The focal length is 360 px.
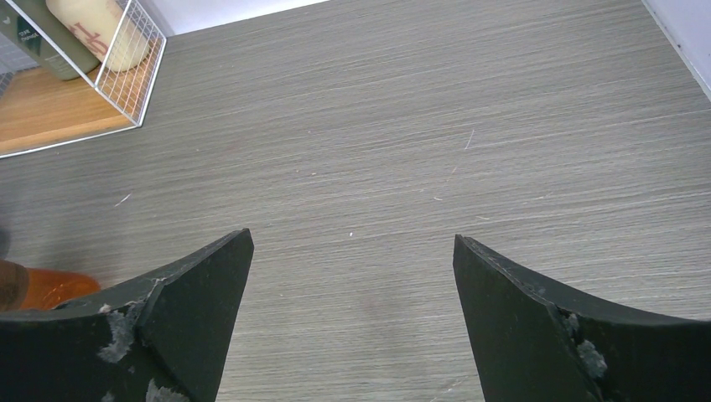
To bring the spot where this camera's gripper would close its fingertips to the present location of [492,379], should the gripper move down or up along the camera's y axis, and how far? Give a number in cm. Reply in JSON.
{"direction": "down", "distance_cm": 3.6}

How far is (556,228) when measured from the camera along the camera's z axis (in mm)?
335

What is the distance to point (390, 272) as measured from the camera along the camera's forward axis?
0.348 m

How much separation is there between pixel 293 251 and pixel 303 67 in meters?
0.278

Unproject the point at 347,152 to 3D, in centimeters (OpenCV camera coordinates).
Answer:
(-1.2, -5.8, 42.6)

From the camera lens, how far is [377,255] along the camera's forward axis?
0.358m

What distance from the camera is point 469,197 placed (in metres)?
0.368

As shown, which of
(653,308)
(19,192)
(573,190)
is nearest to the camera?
(653,308)

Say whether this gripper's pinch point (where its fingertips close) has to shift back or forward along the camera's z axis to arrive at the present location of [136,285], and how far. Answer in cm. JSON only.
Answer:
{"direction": "back", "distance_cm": 6.0}

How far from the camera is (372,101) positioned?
45.6cm

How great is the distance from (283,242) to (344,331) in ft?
0.378

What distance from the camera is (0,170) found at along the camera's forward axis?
1.787 ft

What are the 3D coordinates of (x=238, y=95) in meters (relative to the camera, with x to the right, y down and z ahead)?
(-0.169, -0.152, 0.514)

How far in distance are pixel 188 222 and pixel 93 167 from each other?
0.666 ft

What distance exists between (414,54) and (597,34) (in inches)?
8.65

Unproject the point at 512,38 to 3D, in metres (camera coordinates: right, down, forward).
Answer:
(0.198, -0.211, 0.460)

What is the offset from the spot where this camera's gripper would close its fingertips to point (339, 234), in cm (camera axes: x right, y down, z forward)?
(-1.5, 1.7, 22.8)

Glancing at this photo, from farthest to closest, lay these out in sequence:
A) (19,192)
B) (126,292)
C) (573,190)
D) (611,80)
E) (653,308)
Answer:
1. (19,192)
2. (611,80)
3. (573,190)
4. (653,308)
5. (126,292)

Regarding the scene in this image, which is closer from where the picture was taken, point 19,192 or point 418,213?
point 418,213

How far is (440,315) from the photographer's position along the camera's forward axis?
0.321 meters

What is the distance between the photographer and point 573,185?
1.151 feet

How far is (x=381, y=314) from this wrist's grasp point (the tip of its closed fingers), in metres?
0.202

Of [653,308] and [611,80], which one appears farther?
[611,80]

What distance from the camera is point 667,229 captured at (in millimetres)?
315

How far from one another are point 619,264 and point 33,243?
660mm

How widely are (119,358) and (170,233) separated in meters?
0.396

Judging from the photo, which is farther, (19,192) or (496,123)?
(19,192)
